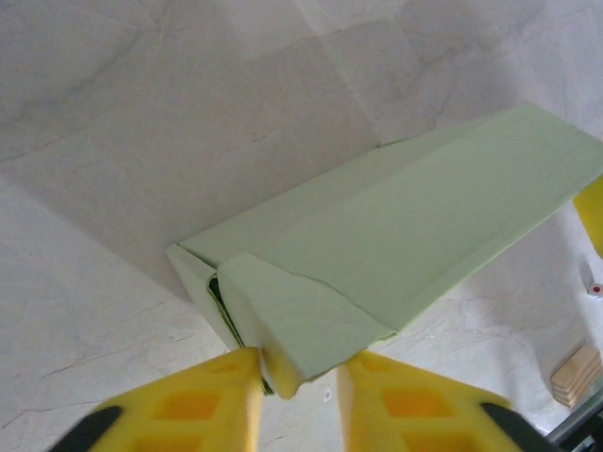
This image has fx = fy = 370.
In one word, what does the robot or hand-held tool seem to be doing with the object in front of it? Grasping
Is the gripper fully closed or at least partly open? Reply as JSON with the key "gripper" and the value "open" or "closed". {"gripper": "open"}
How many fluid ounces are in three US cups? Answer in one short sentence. Three US cups hold 24 US fluid ounces.
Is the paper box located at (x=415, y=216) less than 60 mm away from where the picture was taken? No
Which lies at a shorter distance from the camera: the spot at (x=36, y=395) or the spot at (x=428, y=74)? The spot at (x=36, y=395)
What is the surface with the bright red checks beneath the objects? It's greyish with faint veins, not red-checked.
